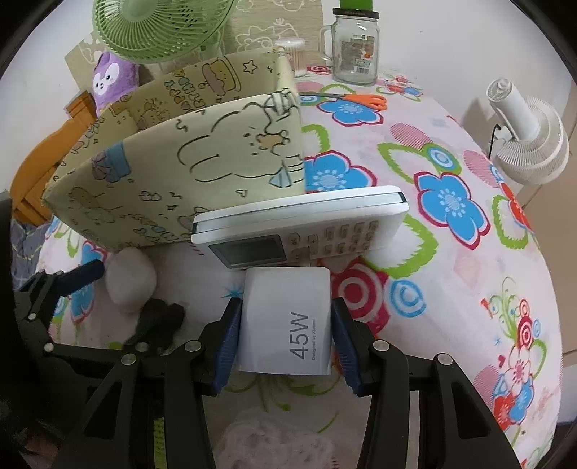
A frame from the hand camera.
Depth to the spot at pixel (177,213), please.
124mm
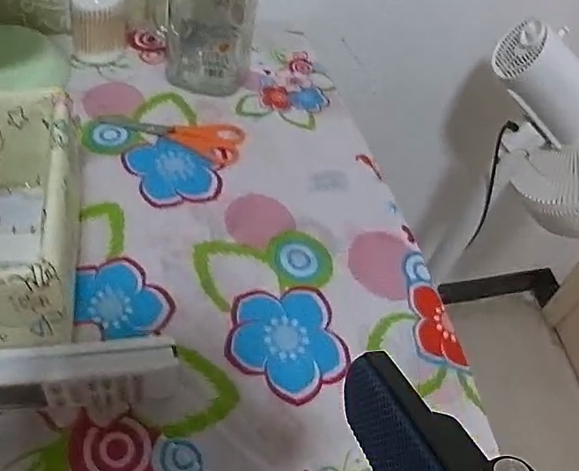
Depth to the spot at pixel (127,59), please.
519mm
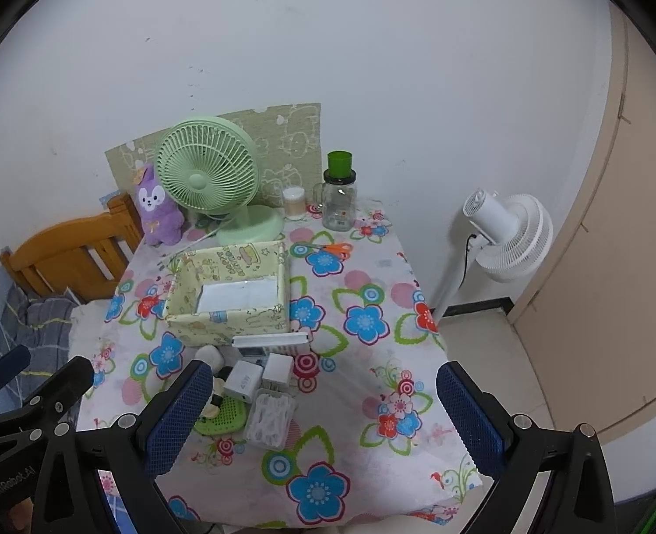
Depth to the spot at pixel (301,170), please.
677mm
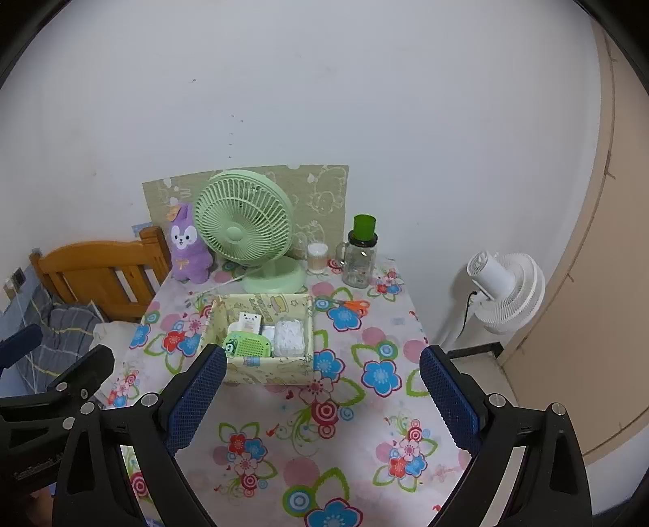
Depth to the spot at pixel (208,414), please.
371mm
